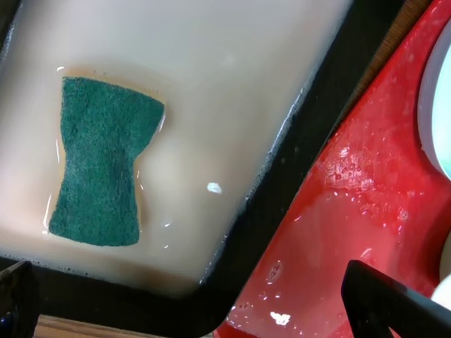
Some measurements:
How do I get my jaws over to the green sponge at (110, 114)? Need all three directions. Answer: 4.6 centimeters to the left; 2.3 centimeters up; 10.4 centimeters forward
Is the red tray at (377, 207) located on the left relative to the gripper in this image? (Y/N) Answer: N
How far does the hand have to reach forward to get level with the red tray? Answer: 15.0 centimeters
